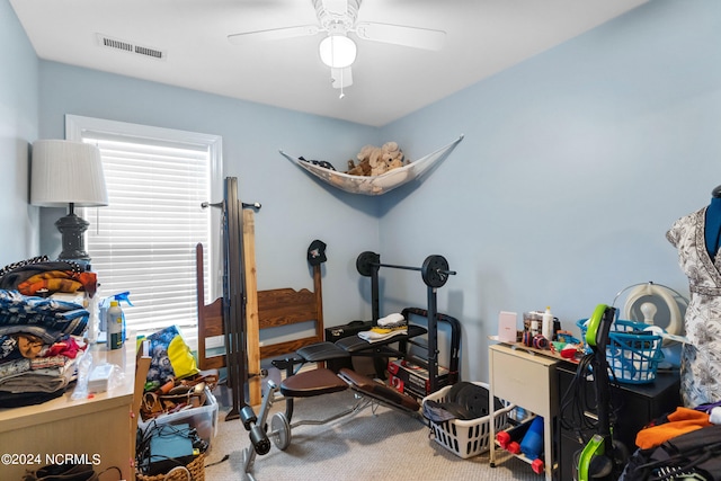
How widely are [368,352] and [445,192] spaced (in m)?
1.51

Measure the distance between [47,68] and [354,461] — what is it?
3262 mm

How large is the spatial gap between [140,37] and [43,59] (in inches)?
32.2

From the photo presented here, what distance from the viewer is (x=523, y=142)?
8.19 ft

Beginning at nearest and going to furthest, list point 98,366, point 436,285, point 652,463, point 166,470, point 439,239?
point 652,463 < point 98,366 < point 166,470 < point 436,285 < point 439,239

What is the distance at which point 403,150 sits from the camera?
3541mm

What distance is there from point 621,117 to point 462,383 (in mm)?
1963

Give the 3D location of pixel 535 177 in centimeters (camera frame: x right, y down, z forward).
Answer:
(120, -43, 242)

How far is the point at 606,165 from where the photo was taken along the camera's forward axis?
2062 mm

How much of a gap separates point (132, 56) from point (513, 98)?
2.63 m

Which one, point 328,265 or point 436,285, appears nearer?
point 436,285

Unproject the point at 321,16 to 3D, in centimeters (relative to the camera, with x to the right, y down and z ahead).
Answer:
(-19, -111, 174)

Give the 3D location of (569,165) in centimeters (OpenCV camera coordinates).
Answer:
(132, -48, 223)

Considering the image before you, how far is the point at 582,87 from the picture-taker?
2164 mm

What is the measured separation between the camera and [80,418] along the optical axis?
44.2 inches

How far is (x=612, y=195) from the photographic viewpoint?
2039mm

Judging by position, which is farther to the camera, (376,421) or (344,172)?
(344,172)

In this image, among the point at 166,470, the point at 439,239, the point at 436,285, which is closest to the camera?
the point at 166,470

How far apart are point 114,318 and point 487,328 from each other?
2459mm

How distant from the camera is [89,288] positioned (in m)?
1.66

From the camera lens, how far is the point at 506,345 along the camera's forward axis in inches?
84.2

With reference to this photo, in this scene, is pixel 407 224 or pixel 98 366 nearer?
pixel 98 366

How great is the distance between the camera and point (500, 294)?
2668 millimetres
